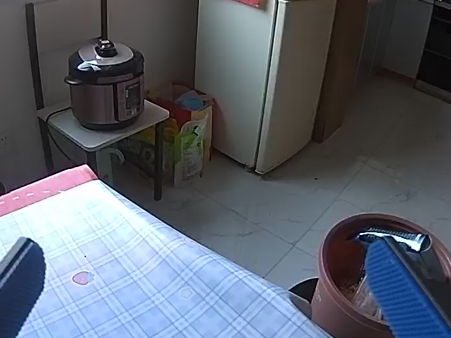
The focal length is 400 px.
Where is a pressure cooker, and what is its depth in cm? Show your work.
Pixel: (107, 75)
Edges: (104, 39), (104, 130)
Size in pixels = 130 − 39 = 91 px
True size ≈ 32.4 cm
Distance = focal length × true size / size in pixels = 400 × 32.4 / 91 = 142.4 cm
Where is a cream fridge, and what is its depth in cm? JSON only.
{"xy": [259, 60], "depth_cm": 171.3}
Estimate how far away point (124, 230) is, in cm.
60.2
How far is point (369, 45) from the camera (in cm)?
293.7
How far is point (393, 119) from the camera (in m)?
2.630
